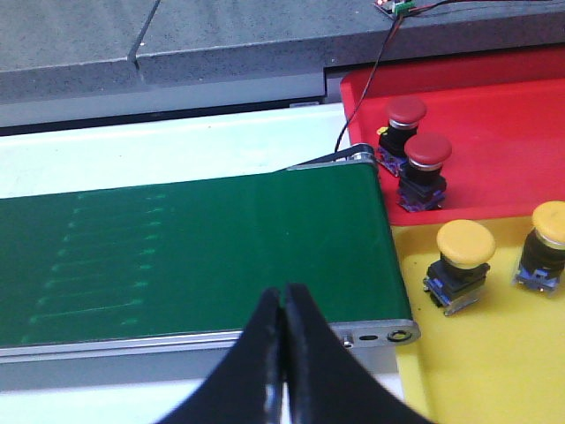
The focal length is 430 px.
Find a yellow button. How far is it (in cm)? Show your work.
Location: (465, 242)
Opposite edges: (446, 223), (484, 261)
Apparent size = √((484 - 446)² + (261 - 223)²) = 54 px
Physical size ≈ 3.5 cm
Distance from the camera = focal length · physical size / apparent size = 430 · 3.5 / 54 = 27.9 cm
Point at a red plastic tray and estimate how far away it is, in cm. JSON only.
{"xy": [497, 103], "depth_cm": 50.8}
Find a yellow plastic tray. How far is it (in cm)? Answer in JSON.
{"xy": [485, 364], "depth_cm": 31.0}
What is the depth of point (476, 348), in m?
0.32
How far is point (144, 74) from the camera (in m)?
0.52
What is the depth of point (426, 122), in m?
0.50
